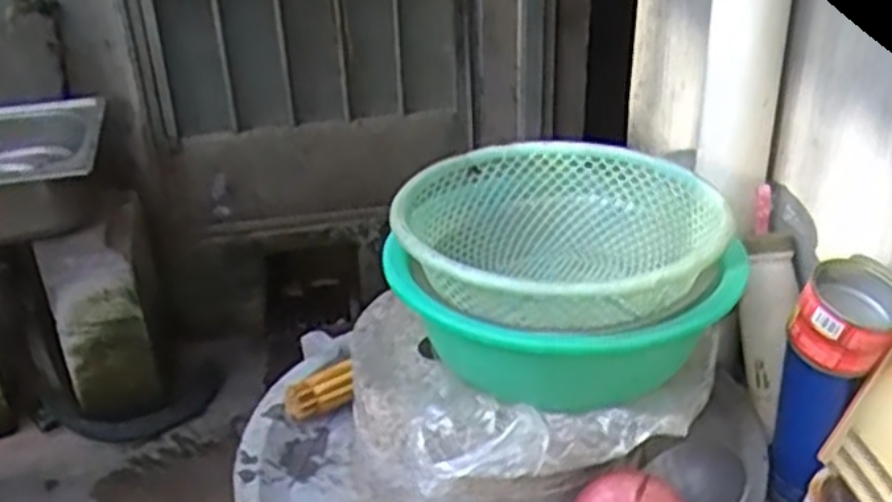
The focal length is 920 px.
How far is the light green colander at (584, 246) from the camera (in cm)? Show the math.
Opposite edges: (391, 229), (736, 229)
Real size ≈ 33.0 cm
Apparent size = 736 − 391 = 345 px
Depth = focal length × real size ÷ apparent size = 920 × 33.0 ÷ 345 = 88.0 cm
